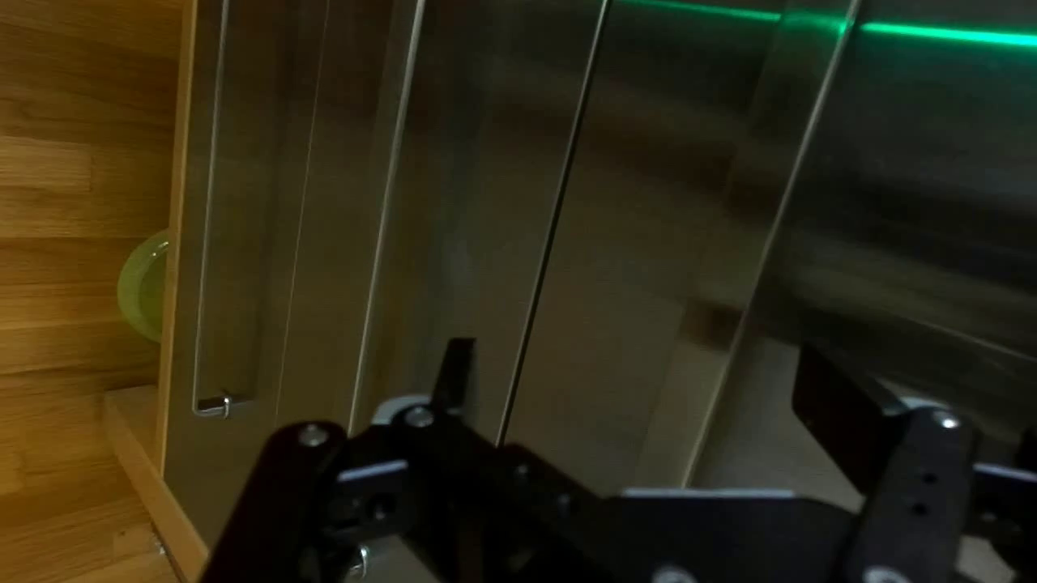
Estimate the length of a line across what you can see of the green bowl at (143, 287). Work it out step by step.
Real span ≈ 12.5 cm
Edges: (137, 332), (144, 241)
Span in pixels = sqrt((144 - 137)^2 + (332 - 241)^2) = 91 px
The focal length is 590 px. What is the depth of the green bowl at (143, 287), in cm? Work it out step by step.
Distance = focal length * real span / span in pixels = 590 * 12.5 / 91 = 81.0 cm
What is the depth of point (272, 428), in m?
0.47
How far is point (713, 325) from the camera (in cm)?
19.3
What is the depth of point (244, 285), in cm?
49.0
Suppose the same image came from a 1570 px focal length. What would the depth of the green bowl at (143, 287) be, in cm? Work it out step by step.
Distance = focal length * real span / span in pixels = 1570 * 12.5 / 91 = 215.7 cm
